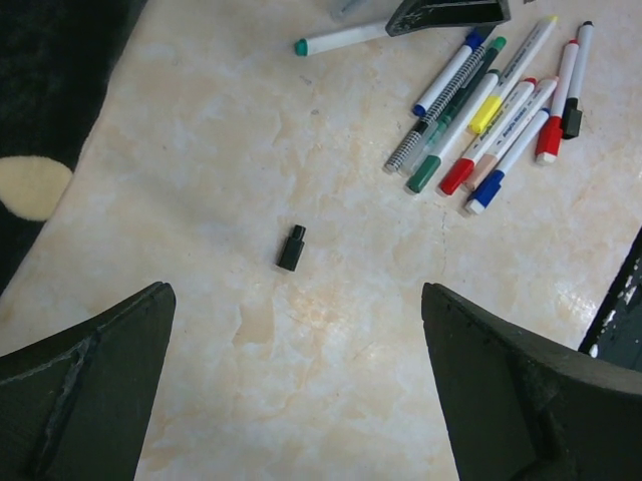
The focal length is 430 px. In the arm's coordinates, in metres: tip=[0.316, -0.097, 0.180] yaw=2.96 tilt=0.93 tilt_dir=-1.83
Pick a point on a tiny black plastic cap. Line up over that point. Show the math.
Tiny black plastic cap: pixel (293, 248)
Going straight down, the gripper lands at: (273, 279)
Offset right in the image ≈ 0.014 m
Offset up in the image ≈ 0.023 m
Image right, in the arm's axes = (cos(yaw), sin(yaw)) = (cos(2.96), sin(2.96)) = (-0.984, 0.181)
Image up, in the arm's axes = (-sin(yaw), cos(yaw)) = (-0.181, -0.984)
Move = offset right × image right + offset up × image up = 0.014 × (-0.984, 0.181) + 0.023 × (-0.181, -0.984) = (-0.018, -0.020) m
Goal = tip + move = (0.316, -0.097) + (-0.018, -0.020) = (0.298, -0.117) m
Length of the move = √((-0.018)² + (-0.020)²) = 0.027 m
Lined up already (within 0.02 m)? 0.027 ≥ 0.02, so no
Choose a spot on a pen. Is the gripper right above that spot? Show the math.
Pen: pixel (491, 185)
Going straight down, the gripper lands at: (273, 279)
Offset right in the image ≈ 0.172 m
Offset up in the image ≈ 0.073 m
Image right, in the arm's axes = (cos(yaw), sin(yaw)) = (cos(2.96), sin(2.96)) = (-0.984, 0.181)
Image up, in the arm's axes = (-sin(yaw), cos(yaw)) = (-0.181, -0.984)
Move = offset right × image right + offset up × image up = 0.172 × (-0.984, 0.181) + 0.073 × (-0.181, -0.984) = (-0.182, -0.041) m
Goal = tip + move = (0.316, -0.097) + (-0.182, -0.041) = (0.134, -0.138) m
Length of the move = √((-0.182)² + (-0.041)²) = 0.187 m
Lined up (within 0.02 m)? 0.187 ≥ 0.02, so no
